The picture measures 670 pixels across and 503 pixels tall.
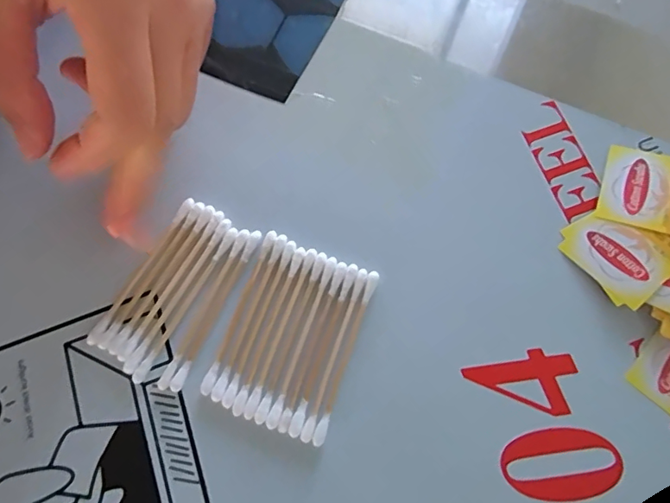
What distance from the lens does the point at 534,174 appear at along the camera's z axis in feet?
0.720

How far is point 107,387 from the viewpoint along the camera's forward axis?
199mm

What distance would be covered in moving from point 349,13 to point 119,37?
5.02 inches

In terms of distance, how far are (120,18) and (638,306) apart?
218mm

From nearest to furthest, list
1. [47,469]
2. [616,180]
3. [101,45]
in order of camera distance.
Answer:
1. [101,45]
2. [47,469]
3. [616,180]

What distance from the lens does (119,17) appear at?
15.8 cm

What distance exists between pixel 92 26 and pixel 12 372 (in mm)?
139

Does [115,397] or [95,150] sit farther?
[115,397]

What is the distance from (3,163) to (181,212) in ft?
0.341

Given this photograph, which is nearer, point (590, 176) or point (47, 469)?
point (47, 469)

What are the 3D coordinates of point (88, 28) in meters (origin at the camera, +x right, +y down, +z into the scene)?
(-0.078, -0.070, 0.157)

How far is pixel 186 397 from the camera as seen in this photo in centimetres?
19.7

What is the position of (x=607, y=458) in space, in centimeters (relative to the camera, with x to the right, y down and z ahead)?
(10.5, 8.0, 18.7)

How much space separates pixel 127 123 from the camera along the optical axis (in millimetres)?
170

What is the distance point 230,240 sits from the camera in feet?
0.694

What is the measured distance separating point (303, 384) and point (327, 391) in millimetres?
10

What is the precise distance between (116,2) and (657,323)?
22.9 cm

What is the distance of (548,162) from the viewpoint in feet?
0.730

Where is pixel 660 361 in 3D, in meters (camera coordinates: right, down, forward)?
(0.130, 0.044, 0.194)

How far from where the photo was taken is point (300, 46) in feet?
0.802

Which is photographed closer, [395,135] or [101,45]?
[101,45]

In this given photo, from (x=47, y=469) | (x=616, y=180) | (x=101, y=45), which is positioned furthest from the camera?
(x=616, y=180)

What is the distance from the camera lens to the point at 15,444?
0.193 metres
